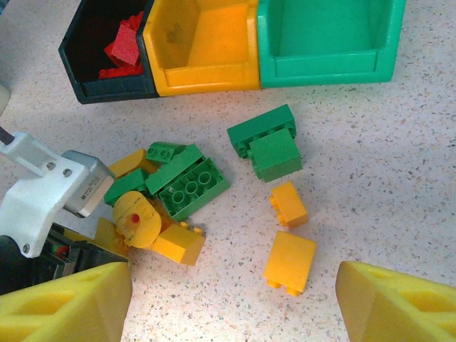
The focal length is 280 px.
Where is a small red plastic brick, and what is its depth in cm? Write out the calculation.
Location: (124, 50)
Edges: (123, 60), (134, 30)
Apparent size = √((134 - 123)² + (60 - 30)²) = 32 px
Physical size ≈ 3.9 cm
Distance = focal length · physical size / apparent size = 280 · 3.9 / 32 = 34.1 cm
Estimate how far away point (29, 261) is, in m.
0.18
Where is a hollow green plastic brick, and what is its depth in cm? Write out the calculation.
Location: (278, 119)
Edges: (232, 145), (293, 119)
Apparent size = √((293 - 232)² + (145 - 119)²) = 66 px
Physical size ≈ 6.3 cm
Distance = focal length · physical size / apparent size = 280 · 6.3 / 66 = 26.7 cm
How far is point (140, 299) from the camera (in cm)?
26.7
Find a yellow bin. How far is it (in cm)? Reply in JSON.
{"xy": [201, 43], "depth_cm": 37.4}
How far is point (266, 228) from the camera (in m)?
0.26
